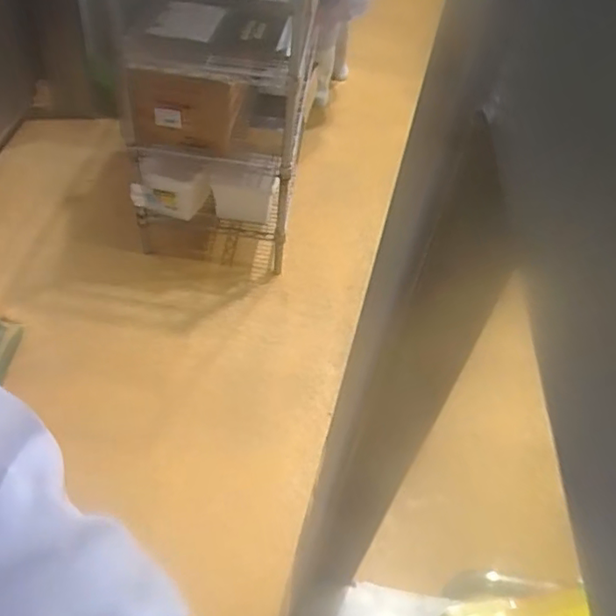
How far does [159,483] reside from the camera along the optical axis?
4.830 ft

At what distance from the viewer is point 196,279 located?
1.917 m

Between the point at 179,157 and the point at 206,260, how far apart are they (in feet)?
1.341

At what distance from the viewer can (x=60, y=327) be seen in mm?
1773

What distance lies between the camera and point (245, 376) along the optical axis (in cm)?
171.2

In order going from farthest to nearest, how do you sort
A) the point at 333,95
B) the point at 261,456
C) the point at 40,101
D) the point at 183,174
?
the point at 333,95 → the point at 40,101 → the point at 183,174 → the point at 261,456

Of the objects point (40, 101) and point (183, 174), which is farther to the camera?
point (40, 101)

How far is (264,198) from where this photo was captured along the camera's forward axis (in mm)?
1774

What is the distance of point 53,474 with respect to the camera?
1.326 ft

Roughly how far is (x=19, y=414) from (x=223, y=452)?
1.195 m

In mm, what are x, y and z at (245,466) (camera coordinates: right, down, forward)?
(-154, 388, 1505)

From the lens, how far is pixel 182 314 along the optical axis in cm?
183.0

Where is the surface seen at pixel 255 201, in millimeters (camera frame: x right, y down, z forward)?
(-157, -316, 1789)

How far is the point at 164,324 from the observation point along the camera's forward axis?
1815 mm

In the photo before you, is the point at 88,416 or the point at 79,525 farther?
the point at 88,416

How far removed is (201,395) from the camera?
5.507 feet

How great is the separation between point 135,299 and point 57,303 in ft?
0.797

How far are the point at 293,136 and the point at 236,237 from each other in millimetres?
411

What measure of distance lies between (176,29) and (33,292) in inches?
36.76

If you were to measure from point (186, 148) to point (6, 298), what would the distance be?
67.8 centimetres

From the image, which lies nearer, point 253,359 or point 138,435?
point 138,435

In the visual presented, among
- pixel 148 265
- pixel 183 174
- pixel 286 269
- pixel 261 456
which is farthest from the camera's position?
pixel 286 269

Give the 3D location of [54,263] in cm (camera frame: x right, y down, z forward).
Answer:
(-83.3, -14.6, 193.7)
